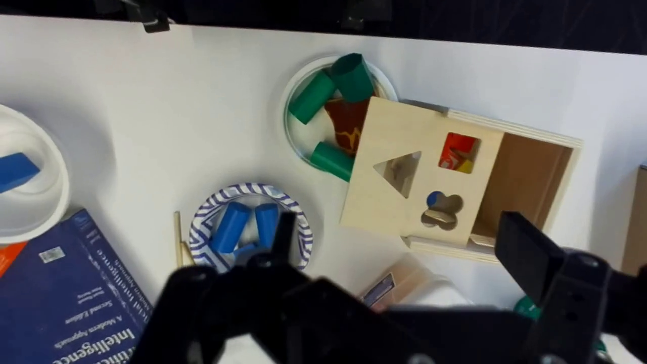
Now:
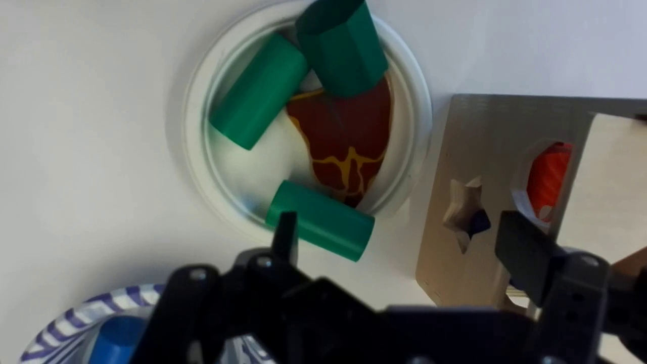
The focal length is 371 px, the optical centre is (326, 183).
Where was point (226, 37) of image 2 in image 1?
[299, 71]
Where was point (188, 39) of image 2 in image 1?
[282, 71]
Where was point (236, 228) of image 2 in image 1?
[295, 163]
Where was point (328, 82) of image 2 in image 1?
[344, 95]
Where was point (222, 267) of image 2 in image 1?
[286, 184]
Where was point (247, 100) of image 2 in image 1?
[306, 101]
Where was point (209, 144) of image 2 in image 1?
[286, 120]
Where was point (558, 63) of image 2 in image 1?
[475, 90]
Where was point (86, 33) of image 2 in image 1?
[239, 67]
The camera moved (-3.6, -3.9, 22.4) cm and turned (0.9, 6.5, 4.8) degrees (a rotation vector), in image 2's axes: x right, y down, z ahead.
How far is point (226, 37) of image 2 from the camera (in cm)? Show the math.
In image 1: (299, 71)
Lens distortion: small
With the camera's turn undone = (299, 71) rotated by (-0.9, -6.5, -4.8) degrees = (247, 80)
Shift in y = 80 - 37 = 43 px
Pixels from centre = 80 - 183 = -103 px
Depth = (focal length * move down - pixels from centre * move ahead) / shift = (371 * (-3.9) - (-103) * 22.4) / 43 = (-1446.9 - (-2307.2)) / 43 = 860.3 / 43 = 20.0 cm
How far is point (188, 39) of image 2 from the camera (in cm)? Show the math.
In image 1: (282, 71)
Lens distortion: small
With the camera's turn undone = (282, 71) rotated by (-0.9, -6.5, -4.8) degrees = (230, 81)
Shift in x = 230 - 188 = 42 px
Pixels from centre = 230 - 326 = -96 px
Depth = (focal length * move right - pixels from centre * move ahead) / shift = (371 * (-3.6) - (-96) * 22.4) / 42 = (-1335.6 - (-2150.4)) / 42 = 814.8 / 42 = 19.4 cm
